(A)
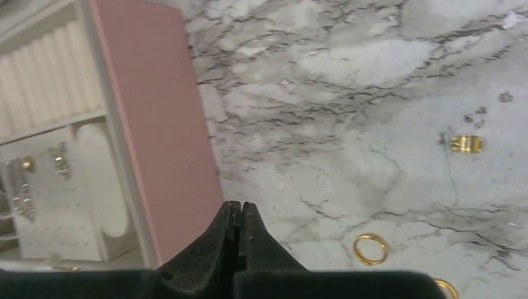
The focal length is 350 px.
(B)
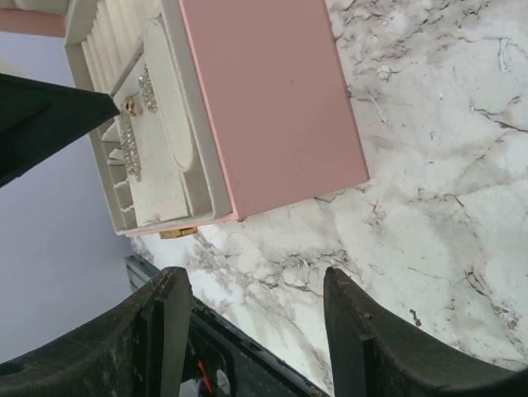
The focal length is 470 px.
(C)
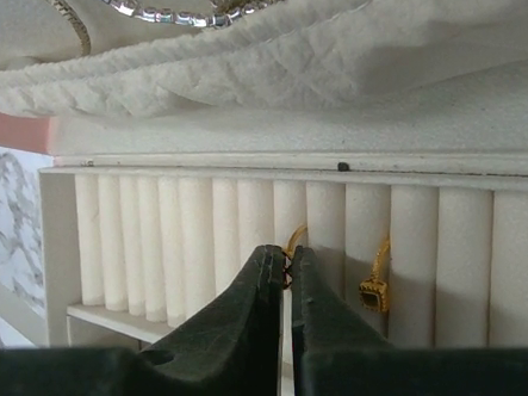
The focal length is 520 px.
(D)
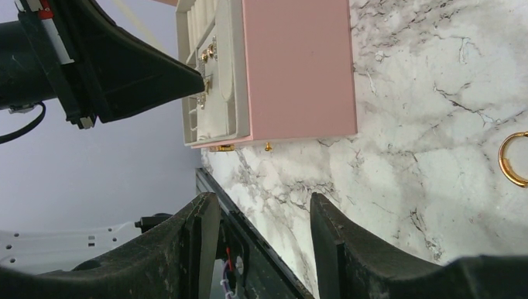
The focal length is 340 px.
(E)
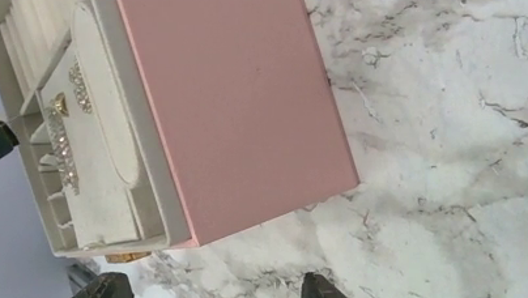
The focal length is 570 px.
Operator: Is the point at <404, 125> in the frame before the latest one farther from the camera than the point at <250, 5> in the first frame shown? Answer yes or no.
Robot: no
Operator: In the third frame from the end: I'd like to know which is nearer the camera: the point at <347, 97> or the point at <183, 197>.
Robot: the point at <347, 97>
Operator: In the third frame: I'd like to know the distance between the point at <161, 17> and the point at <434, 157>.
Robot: approximately 6.2 centimeters
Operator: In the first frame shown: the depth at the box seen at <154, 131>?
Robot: approximately 21.6 centimeters
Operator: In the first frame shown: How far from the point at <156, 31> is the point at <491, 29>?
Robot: approximately 19.4 centimeters
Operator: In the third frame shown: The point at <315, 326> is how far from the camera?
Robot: approximately 8.7 centimeters
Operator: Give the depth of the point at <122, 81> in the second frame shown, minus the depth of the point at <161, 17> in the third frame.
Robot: 22.8 centimeters
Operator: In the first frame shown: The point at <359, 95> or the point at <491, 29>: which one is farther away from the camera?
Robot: the point at <359, 95>
